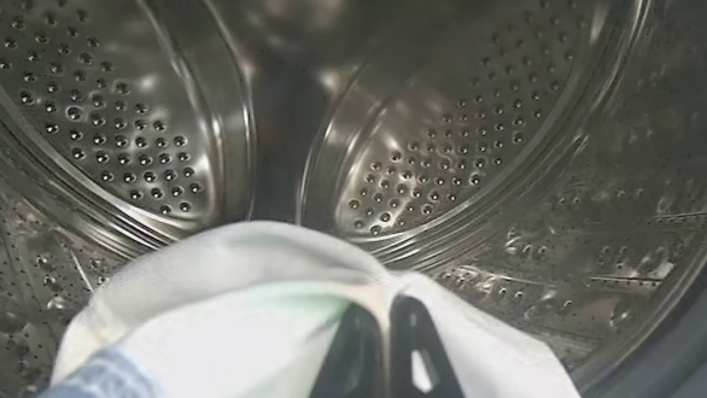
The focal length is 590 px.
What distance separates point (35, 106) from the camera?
0.472 meters

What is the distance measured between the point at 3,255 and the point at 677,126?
0.475 metres

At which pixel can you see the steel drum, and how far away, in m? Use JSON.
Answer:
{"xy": [114, 89], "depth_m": 0.468}

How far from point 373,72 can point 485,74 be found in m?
0.094

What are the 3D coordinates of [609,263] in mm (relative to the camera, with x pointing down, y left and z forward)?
(46, -184, 413)

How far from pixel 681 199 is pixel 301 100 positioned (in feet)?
0.930

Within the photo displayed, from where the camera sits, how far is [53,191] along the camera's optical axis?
1.634 feet

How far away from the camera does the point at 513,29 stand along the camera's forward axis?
464mm

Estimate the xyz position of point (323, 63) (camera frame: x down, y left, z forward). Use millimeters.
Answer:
(-103, 22, 453)

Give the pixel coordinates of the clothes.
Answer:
(198, 353)

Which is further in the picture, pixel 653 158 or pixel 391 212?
pixel 391 212

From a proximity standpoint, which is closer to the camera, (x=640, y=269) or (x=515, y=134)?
(x=640, y=269)

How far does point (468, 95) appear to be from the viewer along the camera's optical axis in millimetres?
490

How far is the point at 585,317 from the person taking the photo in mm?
403

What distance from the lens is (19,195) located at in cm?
47.0

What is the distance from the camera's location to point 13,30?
0.442 meters

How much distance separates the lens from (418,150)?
51.3cm

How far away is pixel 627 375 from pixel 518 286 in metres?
0.221
